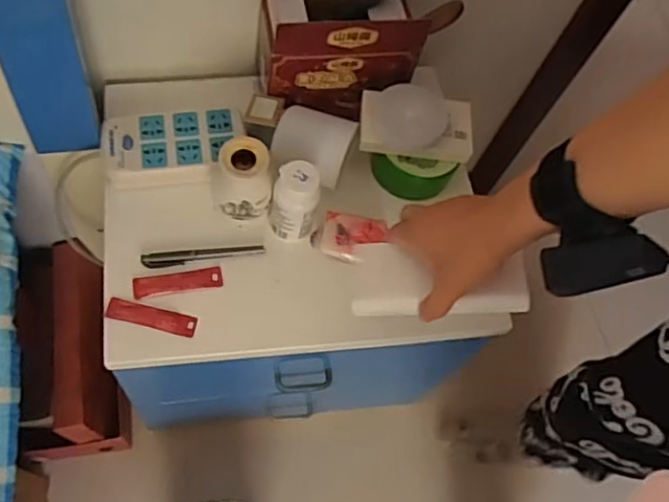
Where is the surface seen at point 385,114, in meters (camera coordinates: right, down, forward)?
(0.055, -0.151, 0.693)

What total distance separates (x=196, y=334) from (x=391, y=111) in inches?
12.73

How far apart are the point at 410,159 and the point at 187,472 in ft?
2.342

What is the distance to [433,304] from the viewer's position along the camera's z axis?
0.547 m

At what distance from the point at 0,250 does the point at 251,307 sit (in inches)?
11.21

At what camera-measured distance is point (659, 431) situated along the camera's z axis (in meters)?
0.593

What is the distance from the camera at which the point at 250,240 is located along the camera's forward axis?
707 mm

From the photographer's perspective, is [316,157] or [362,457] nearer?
[316,157]

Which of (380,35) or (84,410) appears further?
(84,410)

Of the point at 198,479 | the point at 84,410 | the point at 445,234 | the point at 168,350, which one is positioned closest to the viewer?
the point at 445,234

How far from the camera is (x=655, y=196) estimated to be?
15.89 inches

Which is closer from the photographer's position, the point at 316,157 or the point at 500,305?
the point at 500,305

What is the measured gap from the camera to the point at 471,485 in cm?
116.2

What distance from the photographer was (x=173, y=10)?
2.256 feet

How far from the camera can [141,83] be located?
77.4 centimetres

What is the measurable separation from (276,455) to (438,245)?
0.763 meters

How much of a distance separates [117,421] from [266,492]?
369 millimetres

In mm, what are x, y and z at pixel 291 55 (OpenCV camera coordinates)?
(-49, -216, 679)

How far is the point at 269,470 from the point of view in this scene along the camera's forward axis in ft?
3.769

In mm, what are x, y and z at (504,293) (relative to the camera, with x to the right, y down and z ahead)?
(142, 35, 553)

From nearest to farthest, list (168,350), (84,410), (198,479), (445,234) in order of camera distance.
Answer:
(445,234) < (168,350) < (84,410) < (198,479)

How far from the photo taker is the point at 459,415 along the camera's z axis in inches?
44.68

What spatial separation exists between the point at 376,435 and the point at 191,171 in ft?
2.290
